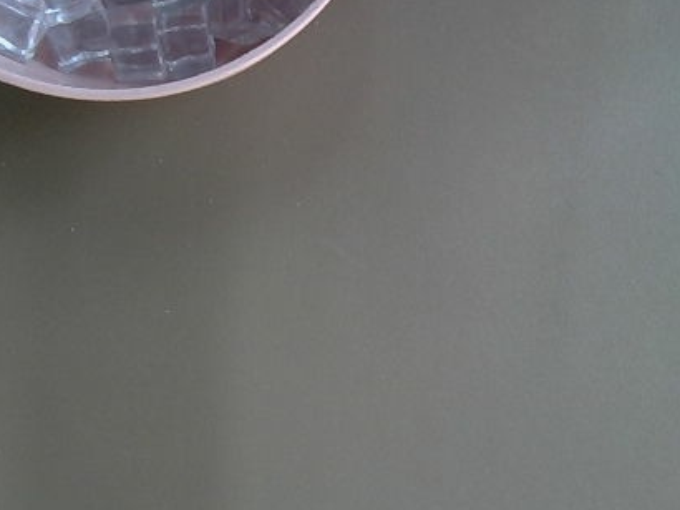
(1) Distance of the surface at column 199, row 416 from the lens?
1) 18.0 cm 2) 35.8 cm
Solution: 2
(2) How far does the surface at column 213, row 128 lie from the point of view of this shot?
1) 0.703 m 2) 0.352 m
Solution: 2
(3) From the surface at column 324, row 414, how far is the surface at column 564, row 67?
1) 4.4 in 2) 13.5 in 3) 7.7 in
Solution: 3
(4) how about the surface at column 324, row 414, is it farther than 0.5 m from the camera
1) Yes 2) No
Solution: 2
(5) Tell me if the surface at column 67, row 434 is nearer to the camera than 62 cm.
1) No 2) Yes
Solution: 2
